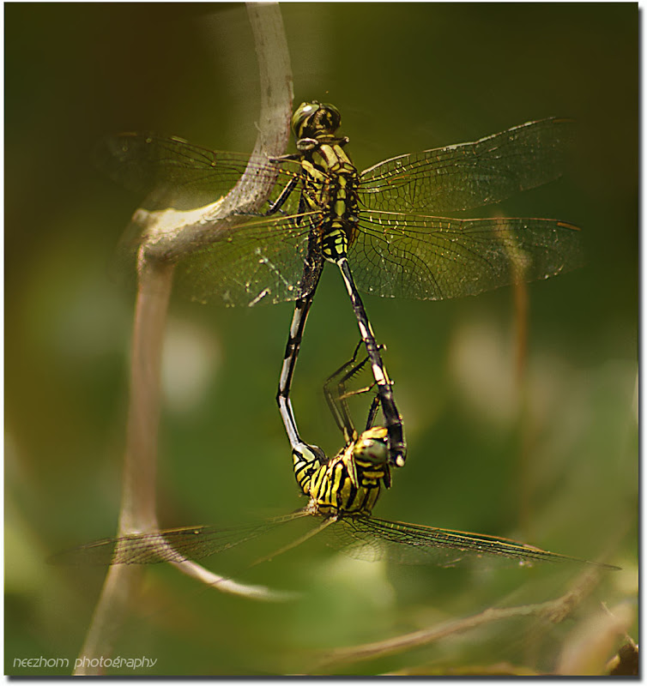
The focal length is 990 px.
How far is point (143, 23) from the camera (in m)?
0.122
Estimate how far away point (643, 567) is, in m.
0.127
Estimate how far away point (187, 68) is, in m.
0.122
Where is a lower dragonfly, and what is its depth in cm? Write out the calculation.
Position in the image: (327, 511)
Edges: (52, 558), (614, 567)
Span in pixels = √((614 − 52)² + (567 − 558)²) = 562 px
Physical span ≈ 6.8 cm
Depth = focal length × physical span / span in pixels = 990 × 6.8 / 562 = 12.0 cm
